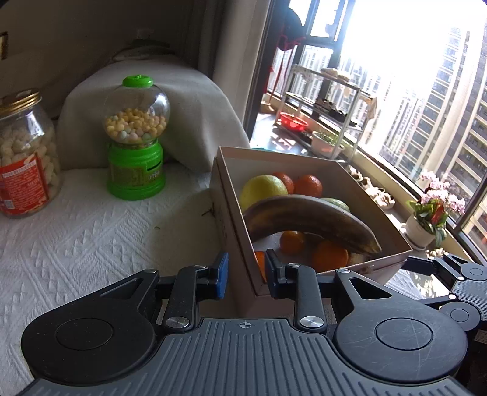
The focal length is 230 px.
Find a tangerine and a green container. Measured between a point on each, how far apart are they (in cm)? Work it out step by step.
Tangerine: pixel (291, 241), depth ~ 24.4 cm
Green container: pixel (136, 178), depth ~ 25.9 cm
Difference across the image ~ 19.9 cm
Depth difference = 25.9 - 24.4 = 1.5 cm
Distance = sqrt(difference across the image**2 + depth difference**2) = sqrt(19.9**2 + 1.5**2) = 20.0 cm
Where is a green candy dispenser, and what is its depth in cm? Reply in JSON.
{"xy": [137, 109], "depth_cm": 22.5}
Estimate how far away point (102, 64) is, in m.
0.608
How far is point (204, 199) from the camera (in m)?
0.305
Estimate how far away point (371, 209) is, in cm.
26.7
